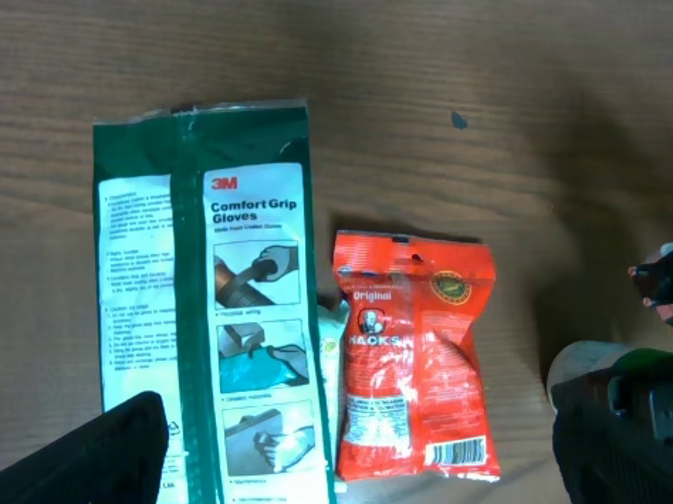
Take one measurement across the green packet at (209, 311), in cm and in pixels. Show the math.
Actual size ≈ 13.2 cm
Endpoints: (99, 320), (316, 304)
Size in the image = √((316 − 99)² + (320 − 304)²) = 218 px
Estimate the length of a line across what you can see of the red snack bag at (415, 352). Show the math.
Actual size ≈ 15.3 cm
Endpoints: (413, 237), (418, 471)
Size in the image = √((418 − 413)² + (471 − 237)²) = 234 px
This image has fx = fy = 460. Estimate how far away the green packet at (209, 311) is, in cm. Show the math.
Distance = focal length × actual size ÷ size in the image = 460 × 13.2 ÷ 218 = 27.9 cm
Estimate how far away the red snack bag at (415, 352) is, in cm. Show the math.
Distance = focal length × actual size ÷ size in the image = 460 × 15.3 ÷ 234 = 30.1 cm
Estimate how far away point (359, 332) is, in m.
0.29
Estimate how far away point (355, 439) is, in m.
0.29
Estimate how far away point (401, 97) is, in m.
0.34
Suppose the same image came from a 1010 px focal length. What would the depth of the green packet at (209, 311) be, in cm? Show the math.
Distance = focal length × actual size ÷ size in the image = 1010 × 13.2 ÷ 218 = 61.2 cm
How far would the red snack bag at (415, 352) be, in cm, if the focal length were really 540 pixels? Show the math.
Distance = focal length × actual size ÷ size in the image = 540 × 15.3 ÷ 234 = 35.3 cm
